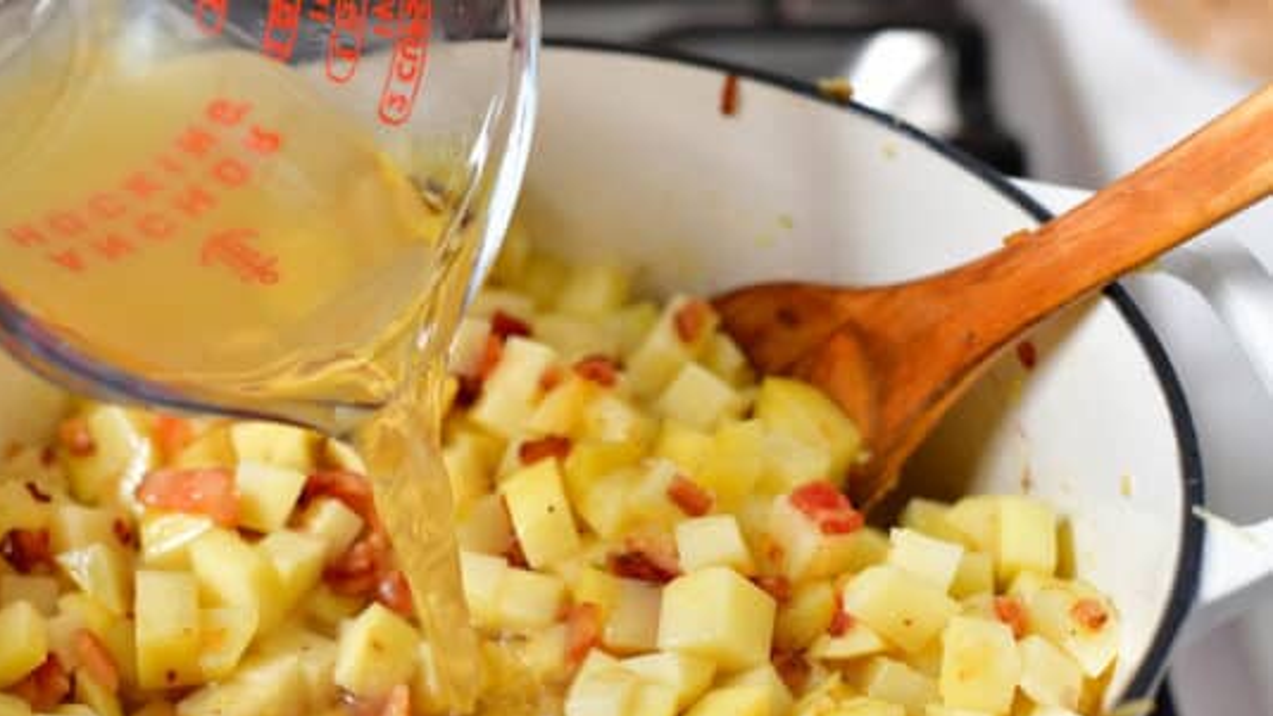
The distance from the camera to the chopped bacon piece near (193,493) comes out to 64 centimetres.
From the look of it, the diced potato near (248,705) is 61 centimetres from the camera.
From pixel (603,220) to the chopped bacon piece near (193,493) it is 12 centimetres.
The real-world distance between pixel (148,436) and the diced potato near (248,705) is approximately 8 centimetres.
